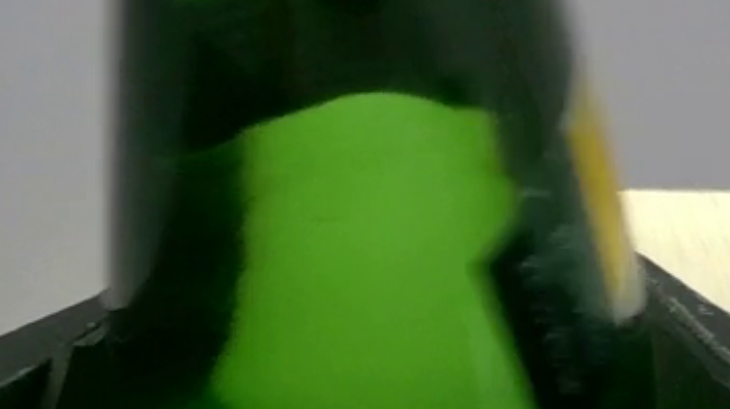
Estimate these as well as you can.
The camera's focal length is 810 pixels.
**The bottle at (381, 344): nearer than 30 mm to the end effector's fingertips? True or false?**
False

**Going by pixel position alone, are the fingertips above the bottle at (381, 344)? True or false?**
True

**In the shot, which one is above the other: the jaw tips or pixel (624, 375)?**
The jaw tips

